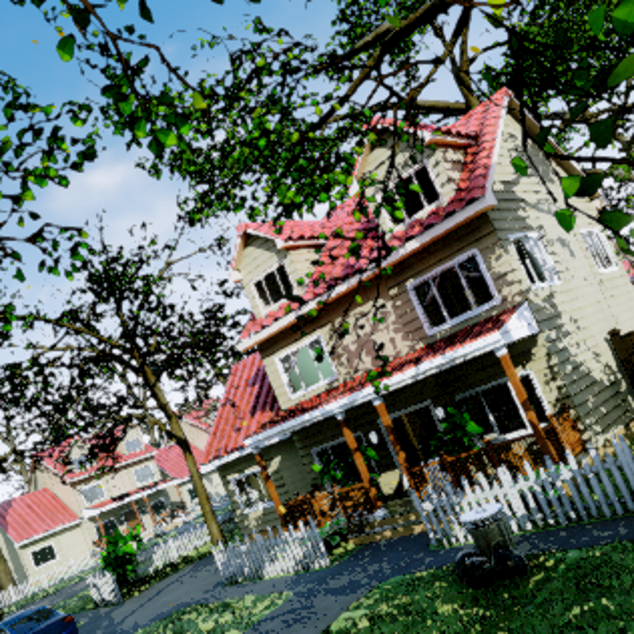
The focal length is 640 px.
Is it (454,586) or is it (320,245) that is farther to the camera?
(320,245)

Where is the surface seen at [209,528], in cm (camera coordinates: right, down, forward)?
(-440, 863, 2481)

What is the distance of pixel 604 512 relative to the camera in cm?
1096

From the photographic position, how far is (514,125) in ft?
63.4

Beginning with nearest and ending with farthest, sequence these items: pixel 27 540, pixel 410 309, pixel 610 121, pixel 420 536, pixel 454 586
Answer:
pixel 610 121, pixel 454 586, pixel 420 536, pixel 410 309, pixel 27 540

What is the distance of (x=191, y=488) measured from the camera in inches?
2150

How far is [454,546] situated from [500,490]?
150cm

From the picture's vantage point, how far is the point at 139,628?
14.8 metres

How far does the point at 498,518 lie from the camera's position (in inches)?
392

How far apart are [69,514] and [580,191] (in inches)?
1973

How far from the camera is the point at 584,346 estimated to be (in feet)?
53.9

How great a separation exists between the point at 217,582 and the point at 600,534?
11164 millimetres

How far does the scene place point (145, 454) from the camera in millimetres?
51571

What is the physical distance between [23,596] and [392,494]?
30.8 m

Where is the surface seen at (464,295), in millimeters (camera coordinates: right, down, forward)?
(4689, -535, 22297)

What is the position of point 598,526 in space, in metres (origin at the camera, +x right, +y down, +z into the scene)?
(4.39, 3.39, 10.57)

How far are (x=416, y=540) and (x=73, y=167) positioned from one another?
36.2ft

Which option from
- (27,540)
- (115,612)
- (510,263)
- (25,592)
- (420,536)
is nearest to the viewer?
(420,536)

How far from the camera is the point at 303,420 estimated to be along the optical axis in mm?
16567

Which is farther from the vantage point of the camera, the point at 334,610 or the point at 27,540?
the point at 27,540

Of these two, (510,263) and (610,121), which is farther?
(510,263)

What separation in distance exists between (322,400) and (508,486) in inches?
248

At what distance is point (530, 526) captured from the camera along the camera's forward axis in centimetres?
1170
